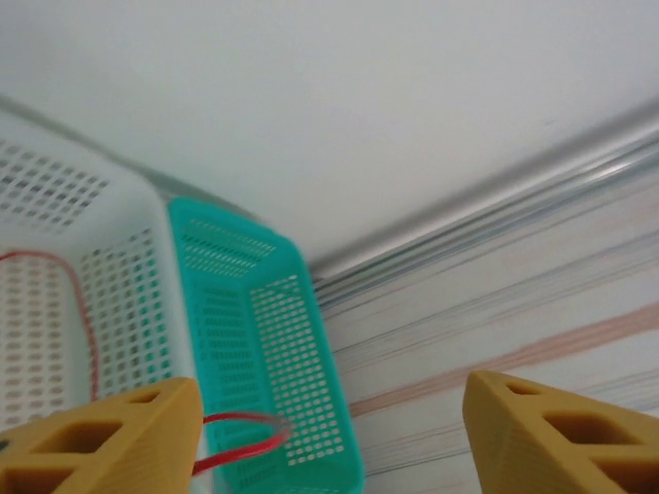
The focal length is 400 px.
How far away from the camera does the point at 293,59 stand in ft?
1.26

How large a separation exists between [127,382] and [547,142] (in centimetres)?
73.0

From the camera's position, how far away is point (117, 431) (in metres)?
0.07

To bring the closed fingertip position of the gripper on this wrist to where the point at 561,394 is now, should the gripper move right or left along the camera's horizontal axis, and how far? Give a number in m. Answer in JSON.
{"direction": "right", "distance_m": 0.044}

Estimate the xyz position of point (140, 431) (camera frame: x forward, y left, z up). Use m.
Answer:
(0.068, 0.032, -0.032)

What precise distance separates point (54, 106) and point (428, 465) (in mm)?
769

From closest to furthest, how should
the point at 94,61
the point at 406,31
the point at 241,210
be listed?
the point at 94,61 < the point at 406,31 < the point at 241,210

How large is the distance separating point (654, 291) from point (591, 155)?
246mm

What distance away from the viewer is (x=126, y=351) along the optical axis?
1.139 ft

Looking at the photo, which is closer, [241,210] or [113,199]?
[113,199]

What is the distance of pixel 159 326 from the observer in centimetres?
34.9

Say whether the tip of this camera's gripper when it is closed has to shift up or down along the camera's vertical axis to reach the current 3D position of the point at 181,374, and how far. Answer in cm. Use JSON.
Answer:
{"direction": "down", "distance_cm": 7.3}

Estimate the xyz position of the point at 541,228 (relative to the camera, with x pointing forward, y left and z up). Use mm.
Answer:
(717, -388, 28)

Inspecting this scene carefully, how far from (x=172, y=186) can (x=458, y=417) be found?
24.17 inches

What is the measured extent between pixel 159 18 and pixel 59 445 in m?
0.34

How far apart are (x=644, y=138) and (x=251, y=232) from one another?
0.67 m

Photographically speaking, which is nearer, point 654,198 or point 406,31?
point 406,31

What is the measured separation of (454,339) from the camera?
2.452ft

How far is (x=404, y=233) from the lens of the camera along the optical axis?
826 mm

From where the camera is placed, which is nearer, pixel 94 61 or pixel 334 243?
pixel 94 61

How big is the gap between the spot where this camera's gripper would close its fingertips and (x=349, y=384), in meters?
0.77

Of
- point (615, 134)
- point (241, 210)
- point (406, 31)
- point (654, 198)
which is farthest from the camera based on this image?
point (615, 134)

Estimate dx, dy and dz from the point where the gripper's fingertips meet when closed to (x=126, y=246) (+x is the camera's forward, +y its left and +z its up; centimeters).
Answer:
(28.6, 19.0, 3.2)

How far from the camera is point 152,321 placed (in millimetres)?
350

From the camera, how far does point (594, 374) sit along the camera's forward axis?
25.14 inches

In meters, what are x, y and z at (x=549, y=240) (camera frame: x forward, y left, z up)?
(0.708, -0.398, 0.007)

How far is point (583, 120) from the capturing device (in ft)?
2.19
